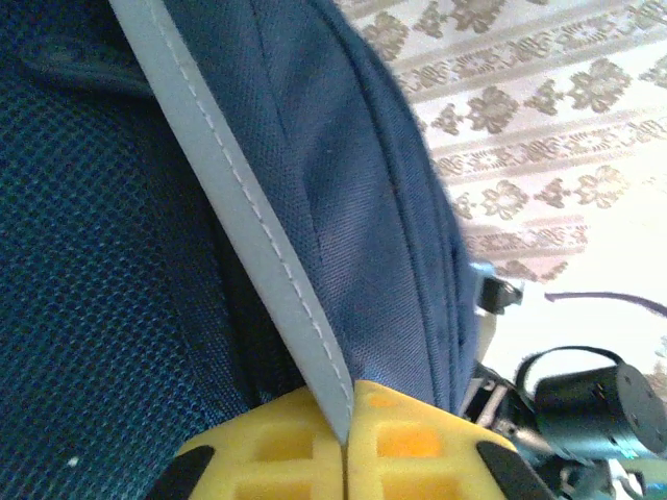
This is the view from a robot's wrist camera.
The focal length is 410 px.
Depth estimate for the surface at (425, 422), please.
=> roughly 7.0 centimeters
Based on this photo, what's the distance between the surface at (584, 132) and the surface at (607, 85)?
=> roughly 6.3 centimeters
depth from camera for the surface at (617, 427)
=> roughly 24.1 centimeters
